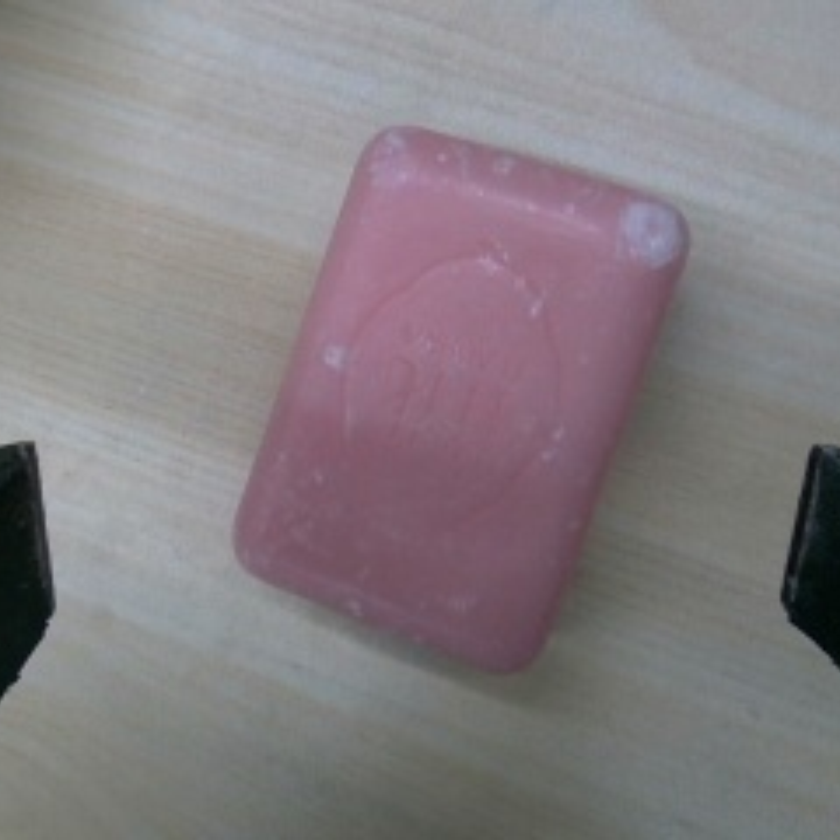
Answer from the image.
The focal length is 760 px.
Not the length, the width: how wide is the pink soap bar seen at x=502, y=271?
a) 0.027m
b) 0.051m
b
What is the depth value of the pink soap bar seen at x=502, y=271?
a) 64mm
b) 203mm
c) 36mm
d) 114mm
d
